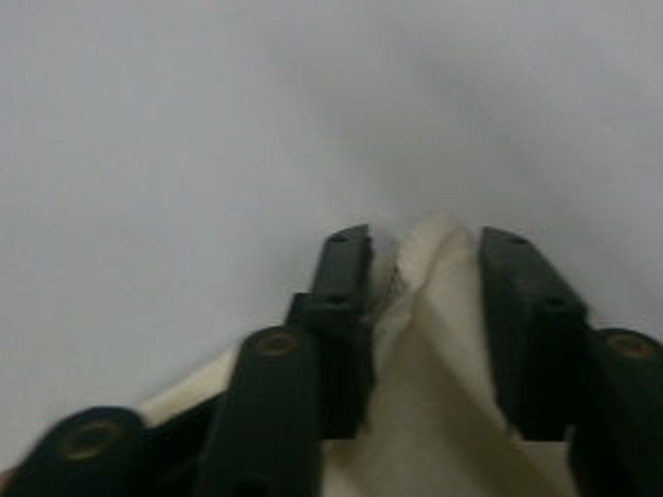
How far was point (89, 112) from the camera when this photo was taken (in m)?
0.130

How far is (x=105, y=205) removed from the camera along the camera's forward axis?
122 mm

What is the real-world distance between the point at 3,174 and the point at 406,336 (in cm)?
10.8

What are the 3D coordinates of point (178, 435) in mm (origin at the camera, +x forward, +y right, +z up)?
(66, -20, -25)

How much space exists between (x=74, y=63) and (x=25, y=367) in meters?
0.079

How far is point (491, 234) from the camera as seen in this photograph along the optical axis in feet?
0.305

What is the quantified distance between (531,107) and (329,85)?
52 mm

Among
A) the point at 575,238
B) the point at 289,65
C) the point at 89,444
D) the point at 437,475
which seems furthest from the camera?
the point at 289,65

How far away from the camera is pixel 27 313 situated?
4.55 inches

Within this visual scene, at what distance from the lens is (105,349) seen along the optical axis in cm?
11.1

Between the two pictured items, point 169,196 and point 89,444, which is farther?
point 169,196

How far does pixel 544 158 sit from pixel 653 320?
4.5 centimetres

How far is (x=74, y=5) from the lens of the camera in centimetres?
14.0

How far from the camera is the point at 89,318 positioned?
0.374ft

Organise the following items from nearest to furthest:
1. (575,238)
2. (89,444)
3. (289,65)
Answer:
(89,444) → (575,238) → (289,65)

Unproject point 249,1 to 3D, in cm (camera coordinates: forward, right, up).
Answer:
(13.6, -2.3, 6.9)

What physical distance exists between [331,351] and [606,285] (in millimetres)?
70

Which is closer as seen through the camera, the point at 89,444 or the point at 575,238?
the point at 89,444

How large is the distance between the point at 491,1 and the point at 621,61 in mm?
39

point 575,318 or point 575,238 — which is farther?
point 575,238

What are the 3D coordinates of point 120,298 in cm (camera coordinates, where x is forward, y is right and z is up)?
(11.5, -4.8, -1.1)

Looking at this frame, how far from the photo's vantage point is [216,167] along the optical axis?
122mm

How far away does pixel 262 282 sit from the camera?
112 millimetres
